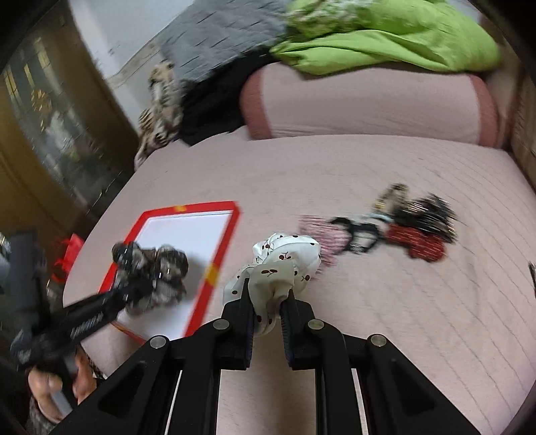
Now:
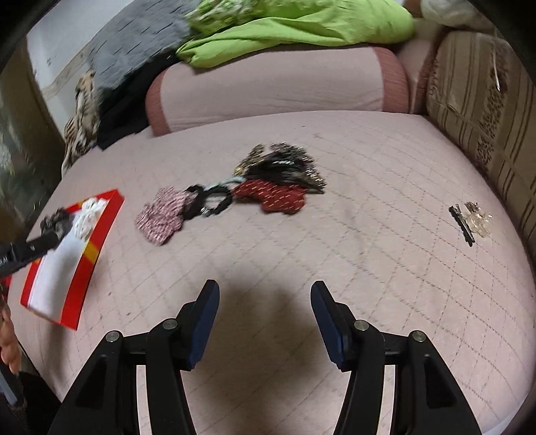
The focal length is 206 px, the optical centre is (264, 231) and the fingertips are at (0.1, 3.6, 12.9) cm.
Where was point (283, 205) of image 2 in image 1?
[428, 253]
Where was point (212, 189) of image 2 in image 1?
[362, 225]
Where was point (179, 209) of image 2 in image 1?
[338, 248]
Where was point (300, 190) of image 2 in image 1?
[440, 241]
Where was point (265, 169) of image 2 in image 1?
[416, 217]
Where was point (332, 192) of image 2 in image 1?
[459, 244]
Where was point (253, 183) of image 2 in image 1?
[403, 228]
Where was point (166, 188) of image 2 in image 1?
[310, 218]
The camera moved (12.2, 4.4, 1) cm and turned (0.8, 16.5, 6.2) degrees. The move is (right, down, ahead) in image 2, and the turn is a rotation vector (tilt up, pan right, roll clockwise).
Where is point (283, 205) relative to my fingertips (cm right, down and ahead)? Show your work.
In image 1: (428, 253)
Lens distortion: too large to triangulate
Estimated depth ≈ 23.6 cm
Right of the camera = (x − centre x) × depth ÷ focal length = (283 − 264) × 23.6 ÷ 206 = 2.2 cm
Down from the camera = (y − centre y) × depth ÷ focal length = (205 − 231) × 23.6 ÷ 206 = -3.0 cm
From the fingertips = (right, down, depth) − fingertips = (2.2, -3.0, 23.6) − (0.1, 3.6, 12.9) = (2.1, -6.6, 10.7) cm
Between the fingers? no
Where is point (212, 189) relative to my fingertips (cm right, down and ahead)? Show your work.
In image 1: (362, 225)
Lens distortion: too large to triangulate
Estimated depth ≈ 27.5 cm
Right of the camera ≈ -7.2 cm
Down from the camera ≈ -5.8 cm
From the fingertips = (right, down, depth) − fingertips = (-7.2, -5.8, 27.5) − (0.1, 3.6, 12.9) = (-7.3, -9.4, 14.6) cm
Between the fingers? no
